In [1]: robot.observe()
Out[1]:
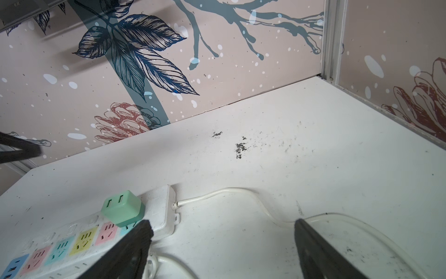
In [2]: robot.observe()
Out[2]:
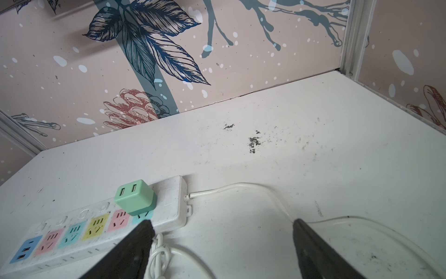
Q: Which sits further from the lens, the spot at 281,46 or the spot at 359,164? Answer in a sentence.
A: The spot at 281,46 is further.
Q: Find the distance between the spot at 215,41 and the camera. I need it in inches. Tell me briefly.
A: About 18.2in from the camera.
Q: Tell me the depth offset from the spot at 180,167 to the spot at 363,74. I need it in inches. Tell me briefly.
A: 4.2in more distance.
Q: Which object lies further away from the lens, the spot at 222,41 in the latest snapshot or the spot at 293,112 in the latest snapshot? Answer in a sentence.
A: It's the spot at 222,41 in the latest snapshot.
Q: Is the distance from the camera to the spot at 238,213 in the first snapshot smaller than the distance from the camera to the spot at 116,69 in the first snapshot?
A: Yes
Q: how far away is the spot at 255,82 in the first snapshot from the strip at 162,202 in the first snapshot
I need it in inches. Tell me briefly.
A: roughly 17.6in
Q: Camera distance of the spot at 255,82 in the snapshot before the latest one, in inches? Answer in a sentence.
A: It's 21.1in away.
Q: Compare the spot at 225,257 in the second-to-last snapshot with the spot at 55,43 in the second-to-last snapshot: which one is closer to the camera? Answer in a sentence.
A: That would be the spot at 225,257 in the second-to-last snapshot.
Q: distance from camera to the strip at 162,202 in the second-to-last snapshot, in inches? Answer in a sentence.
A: It's about 10.3in away.
